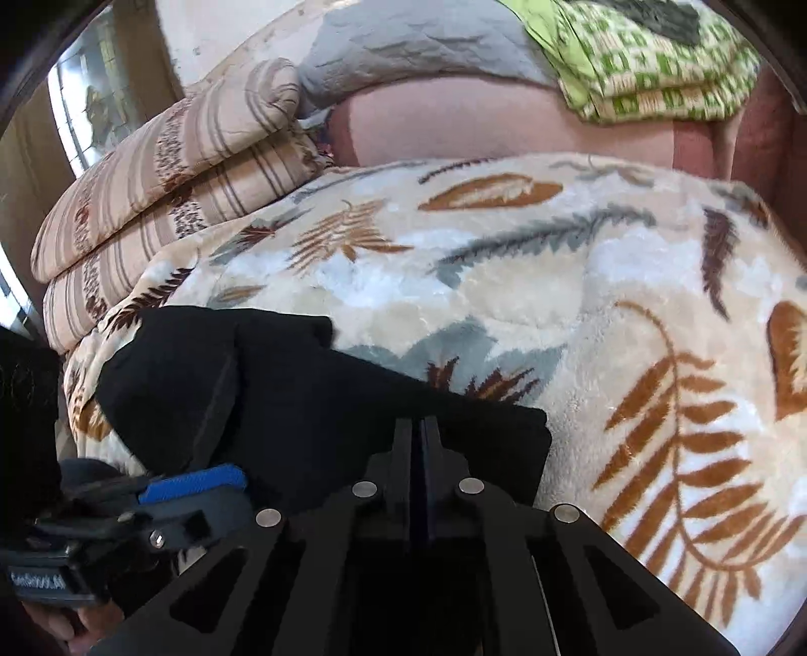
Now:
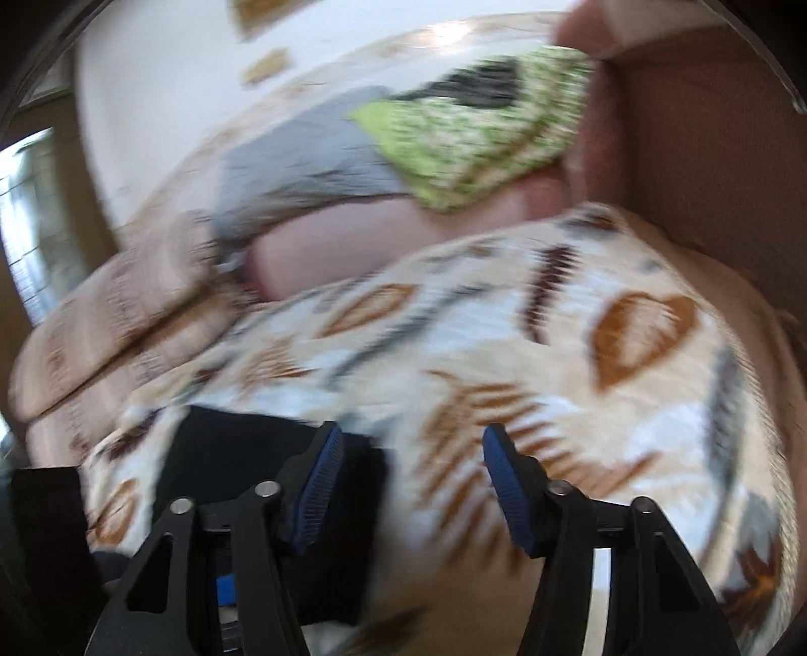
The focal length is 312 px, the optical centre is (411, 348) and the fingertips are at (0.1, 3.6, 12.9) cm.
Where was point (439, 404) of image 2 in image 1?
[650, 367]
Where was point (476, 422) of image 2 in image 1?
[679, 409]
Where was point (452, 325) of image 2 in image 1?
[633, 248]
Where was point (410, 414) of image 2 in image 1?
[585, 360]
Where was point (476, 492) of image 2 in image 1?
[666, 523]
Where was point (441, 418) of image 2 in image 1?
[648, 389]
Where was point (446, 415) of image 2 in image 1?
[654, 387]
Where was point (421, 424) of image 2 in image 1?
[624, 392]
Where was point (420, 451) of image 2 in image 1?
[620, 438]
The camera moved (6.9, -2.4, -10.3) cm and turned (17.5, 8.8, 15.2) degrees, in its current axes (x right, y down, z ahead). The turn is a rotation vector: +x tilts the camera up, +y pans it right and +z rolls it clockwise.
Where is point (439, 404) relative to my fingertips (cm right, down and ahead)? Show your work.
Match in image 1: (650, 367)
Lens distortion: too large to triangulate
Estimated depth ≈ 22.6 cm
Right of the camera ≈ 2.1 cm
Down from the camera ≈ 4.2 cm
From the fingertips = (right, down, depth) − fingertips = (2.1, 4.2, 22.6) − (0.1, 3.6, 12.9) = (2.0, 0.6, 9.7) cm
Would closing now pinch that exact spot? no
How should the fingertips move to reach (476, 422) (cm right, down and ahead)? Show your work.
Match in image 1: (679, 409)
Lens distortion: too large to triangulate
Estimated depth ≈ 21.4 cm
Right of the camera ≈ 4.6 cm
Down from the camera ≈ 5.3 cm
From the fingertips = (right, down, depth) − fingertips = (4.6, 5.3, 21.4) − (0.1, 3.6, 12.9) = (4.5, 1.7, 8.5) cm
Would closing now pinch that exact spot? no
